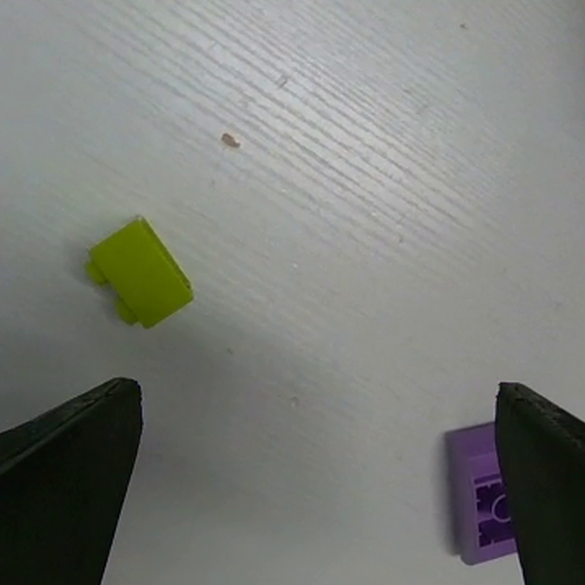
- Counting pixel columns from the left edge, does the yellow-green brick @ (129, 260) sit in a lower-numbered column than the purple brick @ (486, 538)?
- Yes.
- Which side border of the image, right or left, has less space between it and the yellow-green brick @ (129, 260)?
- Left.
